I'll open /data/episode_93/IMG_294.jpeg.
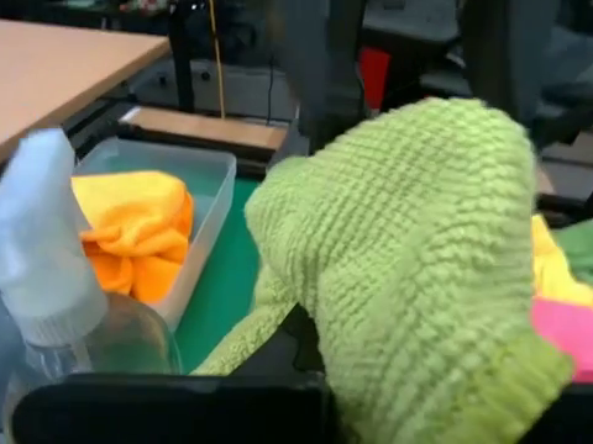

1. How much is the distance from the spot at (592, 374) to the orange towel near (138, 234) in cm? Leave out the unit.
35.4
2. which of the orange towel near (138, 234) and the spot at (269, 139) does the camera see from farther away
spot at (269, 139)
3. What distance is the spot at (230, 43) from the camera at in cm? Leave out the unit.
268.0
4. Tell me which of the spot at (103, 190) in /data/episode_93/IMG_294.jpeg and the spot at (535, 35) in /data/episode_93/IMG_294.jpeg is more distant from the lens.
spot at (103, 190) in /data/episode_93/IMG_294.jpeg
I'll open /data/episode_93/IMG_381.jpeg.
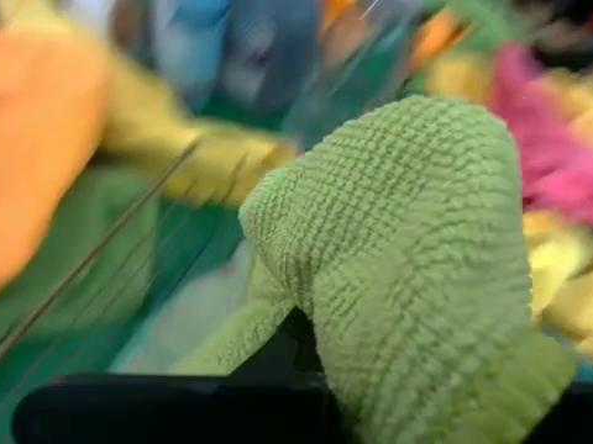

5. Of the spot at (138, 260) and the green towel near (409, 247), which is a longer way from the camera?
spot at (138, 260)
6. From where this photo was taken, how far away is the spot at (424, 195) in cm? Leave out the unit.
7.0
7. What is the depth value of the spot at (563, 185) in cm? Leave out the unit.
40.3
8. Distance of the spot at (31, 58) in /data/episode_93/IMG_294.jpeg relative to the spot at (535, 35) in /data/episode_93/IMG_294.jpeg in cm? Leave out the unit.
103.3
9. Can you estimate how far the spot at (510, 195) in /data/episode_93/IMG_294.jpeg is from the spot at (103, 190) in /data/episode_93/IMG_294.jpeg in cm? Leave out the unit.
39.1
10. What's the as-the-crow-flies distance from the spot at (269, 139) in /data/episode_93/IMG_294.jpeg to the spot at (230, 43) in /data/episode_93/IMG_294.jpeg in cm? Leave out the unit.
231.4
